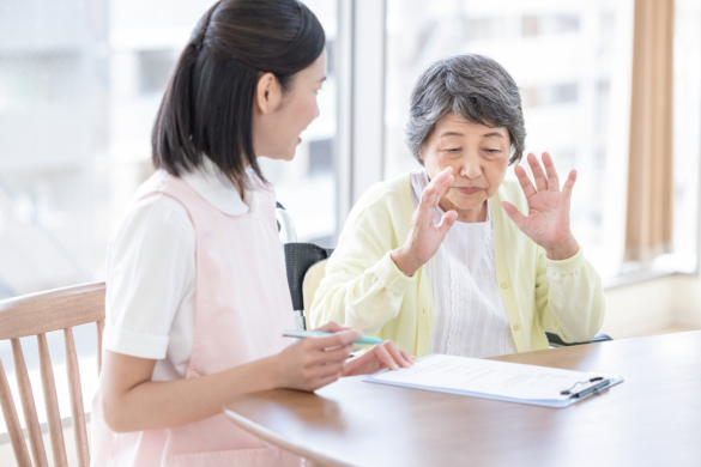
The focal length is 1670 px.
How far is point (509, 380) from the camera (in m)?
2.414
